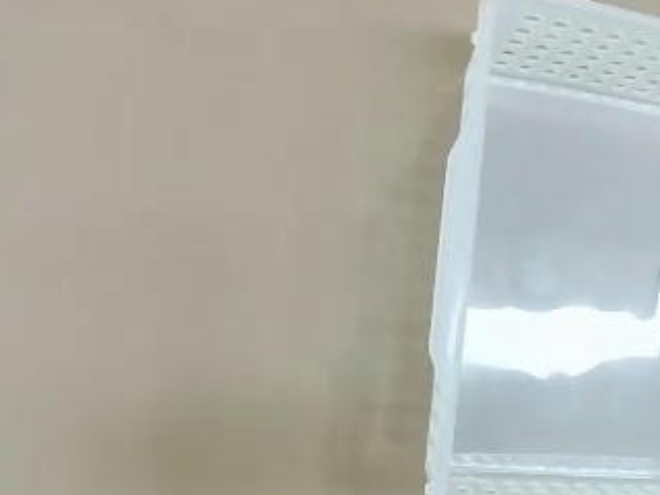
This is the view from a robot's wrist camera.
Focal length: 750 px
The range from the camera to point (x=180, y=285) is 33.3cm.
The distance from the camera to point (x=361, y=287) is 33.5cm.
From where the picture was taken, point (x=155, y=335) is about 33.2cm away.
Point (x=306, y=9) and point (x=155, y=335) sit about 16.5cm from each other.
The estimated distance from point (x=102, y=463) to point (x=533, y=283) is 21.7cm.
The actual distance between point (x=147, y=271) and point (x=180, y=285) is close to 1.7cm.
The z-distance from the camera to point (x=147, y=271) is 33.4cm.
